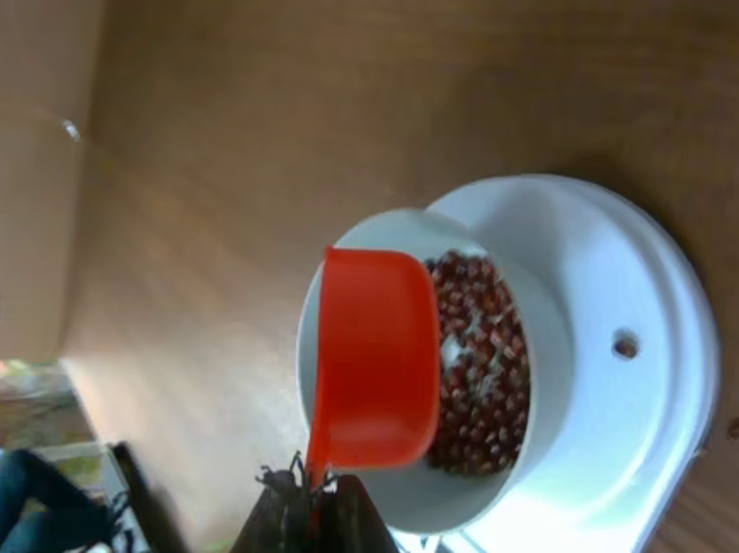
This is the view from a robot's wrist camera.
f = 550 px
A ruler laid along the scoop at pixel [377, 380] would read about 5 cm.
